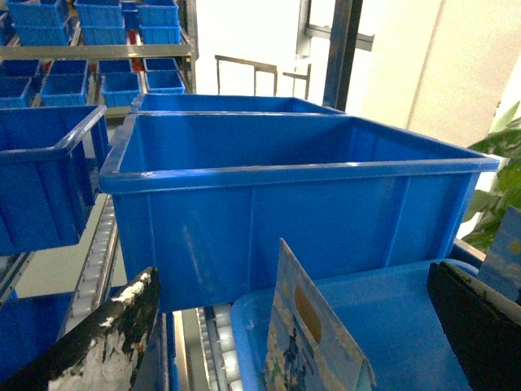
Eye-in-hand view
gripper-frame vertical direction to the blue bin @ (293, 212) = down
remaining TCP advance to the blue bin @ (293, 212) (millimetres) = 226
